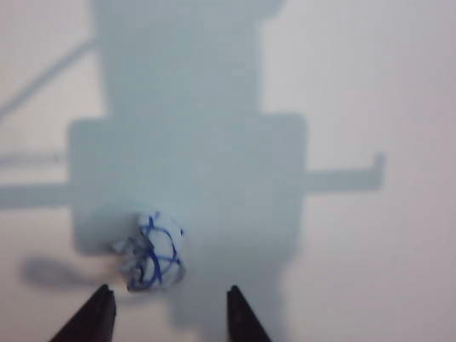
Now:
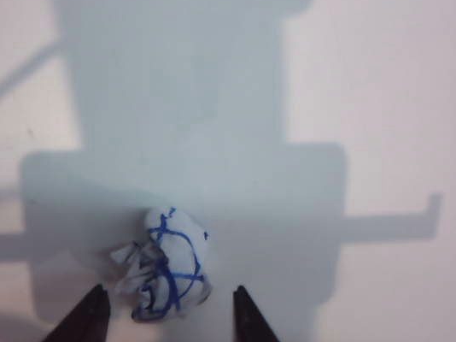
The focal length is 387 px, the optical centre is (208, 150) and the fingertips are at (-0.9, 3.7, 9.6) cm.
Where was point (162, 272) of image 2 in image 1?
[149, 254]
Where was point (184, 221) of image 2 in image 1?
[166, 221]
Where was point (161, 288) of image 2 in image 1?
[149, 265]
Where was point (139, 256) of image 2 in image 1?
[133, 247]
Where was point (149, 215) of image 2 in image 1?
[140, 216]
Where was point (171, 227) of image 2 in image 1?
[156, 225]
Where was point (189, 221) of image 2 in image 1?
[169, 221]
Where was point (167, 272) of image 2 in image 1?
[153, 255]
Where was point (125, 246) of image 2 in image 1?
[123, 240]
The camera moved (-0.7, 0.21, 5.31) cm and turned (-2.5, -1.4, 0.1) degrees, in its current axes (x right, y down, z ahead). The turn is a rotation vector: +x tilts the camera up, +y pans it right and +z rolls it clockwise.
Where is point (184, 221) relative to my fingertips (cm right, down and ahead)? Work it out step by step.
Match in image 1: (166, 221)
Lens distortion: small, but there's too little parallax to triangulate reliably
Depth by eye ≈ 13.3 cm
Right of the camera = (x - centre x) × depth / focal length = (184 - 208) × 13.3 / 387 = -0.8 cm
Down from the camera = (y - centre y) × depth / focal length = (221 - 150) × 13.3 / 387 = 2.4 cm
Offset = (right, down, depth) - fingertips = (-0.8, 2.4, 13.3) - (-0.9, 3.7, 9.6) = (0.1, -1.3, 3.7) cm
Between the fingers? no
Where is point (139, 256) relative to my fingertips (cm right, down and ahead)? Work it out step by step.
Match in image 1: (133, 247)
Lens distortion: small
Without the rotation = (133, 247) rotated by (2.5, 1.4, -0.1) degrees = (144, 229)
Disparity in y = 229 - 256 = -27 px
Pixels from centre = 229 - 150 = 79 px
Depth = (focal length × move down - pixels from centre × move ahead) / disparity = (387 × 0.21 - 79 × 5.31) / (-27) = (81.27 - 419.49) / (-27) = -338.22 / (-27) = 12.5 cm
Right of the camera = (x - centre x) × depth / focal length = (139 - 208) × 12.5 / 387 = -2.2 cm
Down from the camera = (y - centre y) × depth / focal length = (256 - 150) × 12.5 / 387 = 3.4 cm
Offset = (right, down, depth) - fingertips = (-2.2, 3.4, 12.5) - (-0.9, 3.7, 9.6) = (-1.3, -0.3, 2.9) cm
Between the fingers? no
